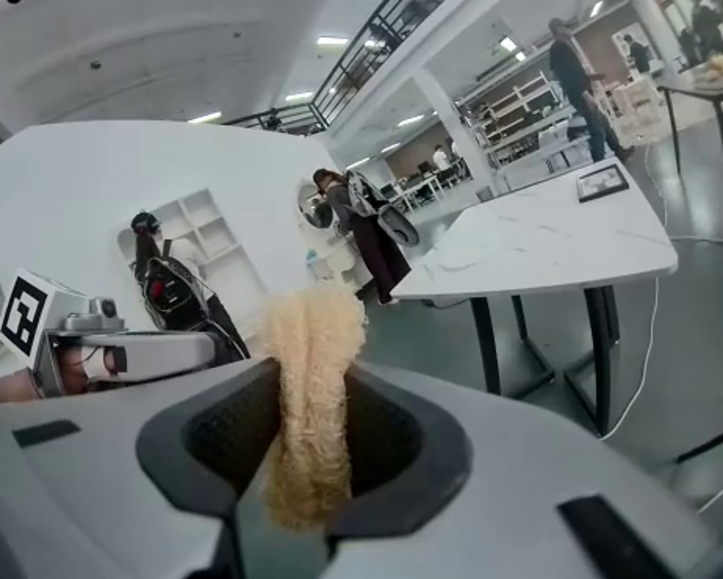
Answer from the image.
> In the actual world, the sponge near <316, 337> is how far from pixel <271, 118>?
578.6 cm
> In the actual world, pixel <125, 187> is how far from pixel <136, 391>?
244.9 cm
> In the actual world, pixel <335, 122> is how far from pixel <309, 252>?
362.6 cm
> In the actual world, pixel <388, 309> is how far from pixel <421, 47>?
386.5 cm
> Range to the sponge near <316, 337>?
9.9 cm
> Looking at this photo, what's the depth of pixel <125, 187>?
128.4 cm
